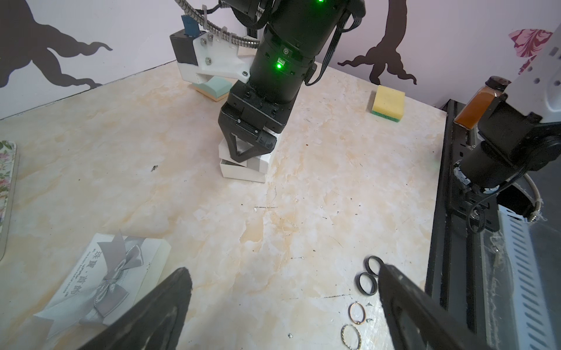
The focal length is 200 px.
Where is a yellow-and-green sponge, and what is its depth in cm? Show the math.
Location: (388, 106)
Edge pixels: (374, 99), (403, 108)
Size in pixels = sqrt((403 - 374)**2 + (108 - 99)**2) = 30 px
Actual size ~ 7.1 cm
Depth = focal length * actual size / size in pixels = 200 * 7.1 / 30 = 47.3 cm
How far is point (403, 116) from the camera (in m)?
0.49
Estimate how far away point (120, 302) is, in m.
0.18
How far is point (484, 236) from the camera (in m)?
0.29
